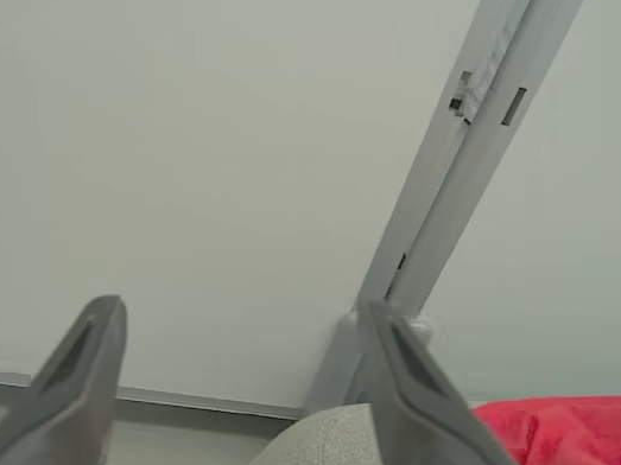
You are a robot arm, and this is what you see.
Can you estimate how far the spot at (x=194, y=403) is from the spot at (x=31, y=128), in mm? Estimated: 373 mm.
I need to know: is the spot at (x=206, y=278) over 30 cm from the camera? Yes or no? yes
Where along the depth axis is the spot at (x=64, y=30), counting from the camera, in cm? It's roughly 46 cm from the lens.
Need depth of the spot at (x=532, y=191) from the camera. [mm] Estimated at 616 mm.
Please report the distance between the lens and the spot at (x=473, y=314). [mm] Somewhere near 683 mm.
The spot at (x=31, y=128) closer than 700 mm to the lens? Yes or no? yes
